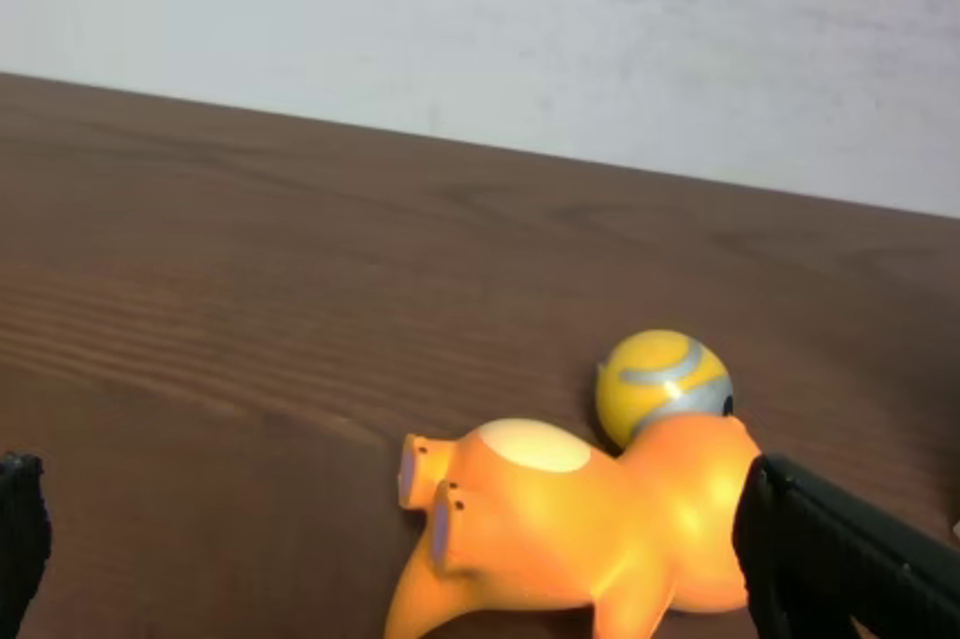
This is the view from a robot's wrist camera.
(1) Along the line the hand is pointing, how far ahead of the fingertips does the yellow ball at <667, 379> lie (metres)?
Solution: 0.17 m.
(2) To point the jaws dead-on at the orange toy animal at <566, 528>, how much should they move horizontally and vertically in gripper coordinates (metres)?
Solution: 0.06 m to the right and 0.10 m down.
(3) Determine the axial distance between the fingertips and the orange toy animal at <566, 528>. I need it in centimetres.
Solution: 9 cm.
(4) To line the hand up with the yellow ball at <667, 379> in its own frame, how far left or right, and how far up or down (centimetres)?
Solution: 12 cm to the right and 11 cm down.
